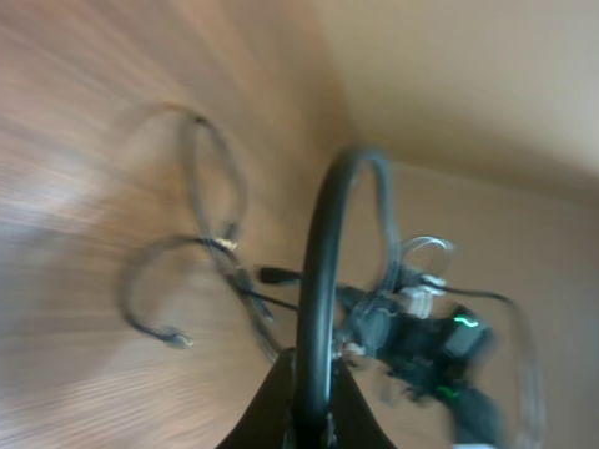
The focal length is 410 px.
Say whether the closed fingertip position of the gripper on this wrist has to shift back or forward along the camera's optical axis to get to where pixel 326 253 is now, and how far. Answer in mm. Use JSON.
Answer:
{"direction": "back", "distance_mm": 19}

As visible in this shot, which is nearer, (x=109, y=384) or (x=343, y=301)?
(x=109, y=384)

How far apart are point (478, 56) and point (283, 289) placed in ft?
1.713

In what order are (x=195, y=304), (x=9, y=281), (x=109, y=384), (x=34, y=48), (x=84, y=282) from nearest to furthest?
(x=34, y=48), (x=9, y=281), (x=84, y=282), (x=109, y=384), (x=195, y=304)

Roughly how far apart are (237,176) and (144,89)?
193 millimetres

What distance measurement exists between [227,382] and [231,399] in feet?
0.195

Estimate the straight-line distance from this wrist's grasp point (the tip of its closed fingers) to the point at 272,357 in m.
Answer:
0.795

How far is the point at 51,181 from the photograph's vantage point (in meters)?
0.283

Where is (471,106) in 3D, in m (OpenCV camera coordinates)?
(0.304, -0.209, 0.705)

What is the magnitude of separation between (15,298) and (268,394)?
0.283 m

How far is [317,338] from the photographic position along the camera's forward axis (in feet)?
0.235

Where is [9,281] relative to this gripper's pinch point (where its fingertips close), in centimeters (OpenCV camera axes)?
(-19.5, 0.4, 17.8)

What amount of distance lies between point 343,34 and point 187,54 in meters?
0.337

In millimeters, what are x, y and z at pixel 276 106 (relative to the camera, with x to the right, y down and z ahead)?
(-32, -164, 566)

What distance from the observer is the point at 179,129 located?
0.392 m

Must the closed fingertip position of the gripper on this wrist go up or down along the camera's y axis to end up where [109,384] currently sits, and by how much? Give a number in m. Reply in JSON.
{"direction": "down", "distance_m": 0.120}

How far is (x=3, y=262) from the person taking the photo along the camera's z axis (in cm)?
26.7

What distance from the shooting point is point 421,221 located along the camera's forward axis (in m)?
1.041

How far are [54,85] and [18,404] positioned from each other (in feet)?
0.763

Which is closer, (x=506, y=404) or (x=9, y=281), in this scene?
(x=9, y=281)

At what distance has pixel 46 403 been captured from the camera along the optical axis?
0.329 meters

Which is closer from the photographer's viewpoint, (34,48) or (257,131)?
(34,48)

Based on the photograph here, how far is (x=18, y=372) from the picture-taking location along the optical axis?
0.297m

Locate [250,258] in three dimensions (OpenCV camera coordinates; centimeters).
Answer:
(-7.4, 5.2, 61.7)

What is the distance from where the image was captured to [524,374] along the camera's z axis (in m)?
0.914

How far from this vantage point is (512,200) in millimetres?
995

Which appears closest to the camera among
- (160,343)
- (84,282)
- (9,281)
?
(9,281)
